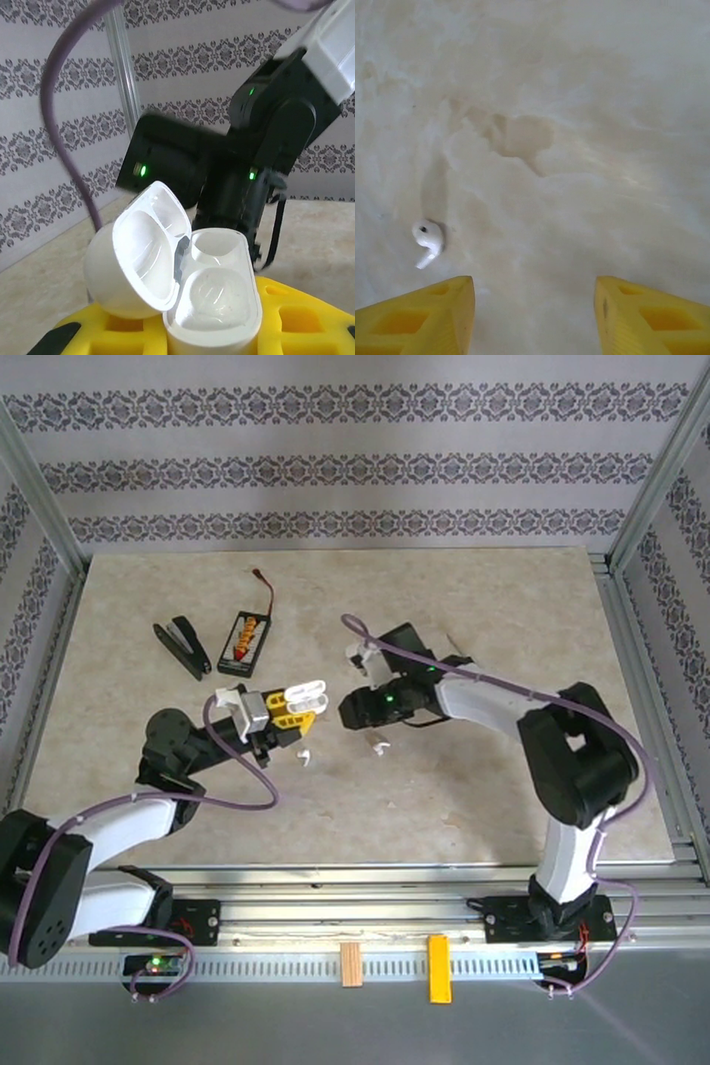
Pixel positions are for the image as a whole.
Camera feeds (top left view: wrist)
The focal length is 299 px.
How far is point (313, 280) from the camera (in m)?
0.43
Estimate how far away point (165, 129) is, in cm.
22.1
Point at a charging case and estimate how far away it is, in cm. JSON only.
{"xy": [214, 303], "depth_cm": 6.7}
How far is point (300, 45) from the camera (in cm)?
22.4
